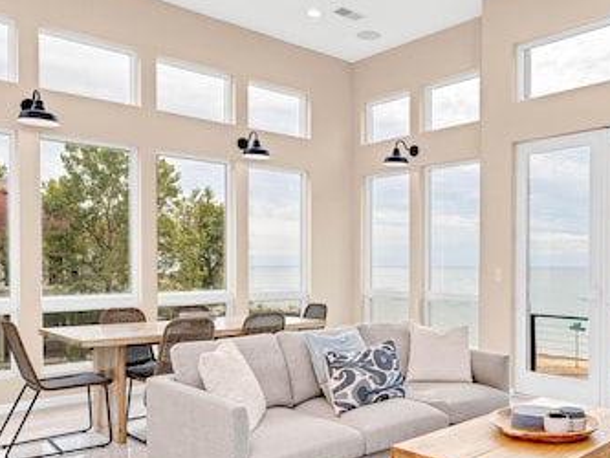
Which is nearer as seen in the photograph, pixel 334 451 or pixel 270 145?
pixel 334 451

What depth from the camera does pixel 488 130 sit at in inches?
233

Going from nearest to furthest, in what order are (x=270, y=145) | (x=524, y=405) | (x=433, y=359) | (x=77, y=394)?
(x=524, y=405) → (x=433, y=359) → (x=77, y=394) → (x=270, y=145)

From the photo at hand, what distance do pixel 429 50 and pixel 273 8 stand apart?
5.83 ft

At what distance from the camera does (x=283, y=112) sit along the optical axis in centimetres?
762

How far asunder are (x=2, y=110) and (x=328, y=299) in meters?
3.91

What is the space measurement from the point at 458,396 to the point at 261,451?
1481 millimetres

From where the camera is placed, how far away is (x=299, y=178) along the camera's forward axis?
7.72m

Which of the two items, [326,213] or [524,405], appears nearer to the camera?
[524,405]

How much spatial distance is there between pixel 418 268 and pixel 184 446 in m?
4.30

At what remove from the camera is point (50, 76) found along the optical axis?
6.06 metres

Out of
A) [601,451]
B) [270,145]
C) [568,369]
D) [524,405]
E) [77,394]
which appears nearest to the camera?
[601,451]

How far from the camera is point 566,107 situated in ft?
17.1

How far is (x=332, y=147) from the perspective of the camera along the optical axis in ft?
25.8

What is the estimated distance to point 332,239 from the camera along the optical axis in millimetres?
7795

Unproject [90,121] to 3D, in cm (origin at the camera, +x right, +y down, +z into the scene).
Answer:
(-194, -97, 618)

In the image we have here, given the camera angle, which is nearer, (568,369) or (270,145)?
(568,369)

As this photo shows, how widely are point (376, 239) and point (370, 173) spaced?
83 centimetres

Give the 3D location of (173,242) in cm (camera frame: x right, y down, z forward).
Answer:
(-133, 16, 665)

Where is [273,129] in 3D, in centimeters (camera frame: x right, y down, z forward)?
(-33, -117, 752)

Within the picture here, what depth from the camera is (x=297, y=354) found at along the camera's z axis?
3892 millimetres

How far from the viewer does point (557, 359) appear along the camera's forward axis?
523 centimetres

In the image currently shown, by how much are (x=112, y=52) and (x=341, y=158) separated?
2851 mm
